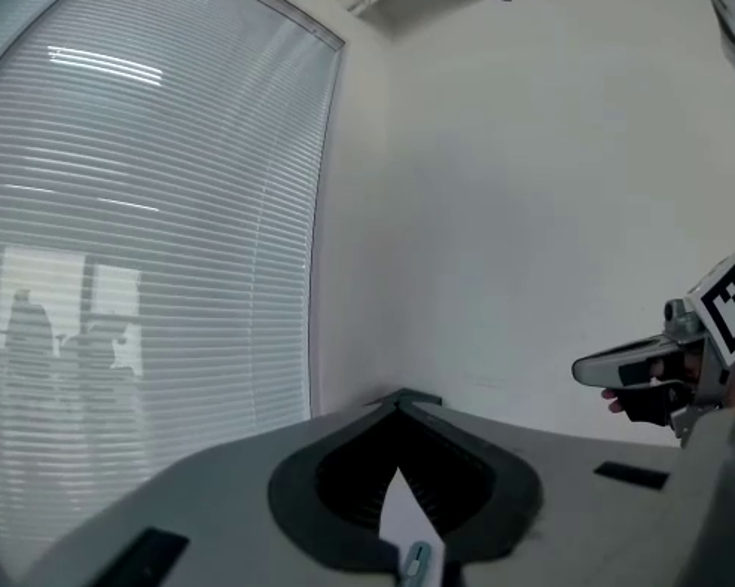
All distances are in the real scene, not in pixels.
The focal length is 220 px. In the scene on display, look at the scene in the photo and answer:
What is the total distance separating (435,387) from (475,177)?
666mm

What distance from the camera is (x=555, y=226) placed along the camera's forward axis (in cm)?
44.0

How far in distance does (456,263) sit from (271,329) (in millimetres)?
547

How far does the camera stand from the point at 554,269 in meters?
0.441

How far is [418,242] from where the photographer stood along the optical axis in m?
0.731

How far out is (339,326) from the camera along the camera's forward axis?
0.671 metres

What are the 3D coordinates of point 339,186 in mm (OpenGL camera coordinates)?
(-94, 351, -700)

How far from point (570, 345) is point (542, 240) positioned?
27.3cm

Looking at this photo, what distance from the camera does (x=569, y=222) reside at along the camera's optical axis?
41.6 centimetres

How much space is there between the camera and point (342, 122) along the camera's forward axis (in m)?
0.719

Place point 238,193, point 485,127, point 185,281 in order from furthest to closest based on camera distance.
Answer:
point 485,127
point 238,193
point 185,281

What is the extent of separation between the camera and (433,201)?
27.55 inches

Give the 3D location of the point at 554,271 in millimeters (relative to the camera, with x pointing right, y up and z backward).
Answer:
(453, 57, -440)

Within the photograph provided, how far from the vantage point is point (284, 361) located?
22.71 inches

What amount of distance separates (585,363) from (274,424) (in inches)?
25.83

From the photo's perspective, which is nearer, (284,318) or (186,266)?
(186,266)

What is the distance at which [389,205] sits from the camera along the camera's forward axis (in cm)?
83.9

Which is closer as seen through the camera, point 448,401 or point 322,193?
point 448,401

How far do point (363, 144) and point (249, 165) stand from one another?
45.8cm

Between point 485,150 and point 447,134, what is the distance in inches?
7.15

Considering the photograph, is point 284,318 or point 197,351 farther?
point 284,318

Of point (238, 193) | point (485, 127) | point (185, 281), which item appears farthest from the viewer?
point (485, 127)

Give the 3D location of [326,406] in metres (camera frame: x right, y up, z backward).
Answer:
(-0.123, -0.328, -0.612)
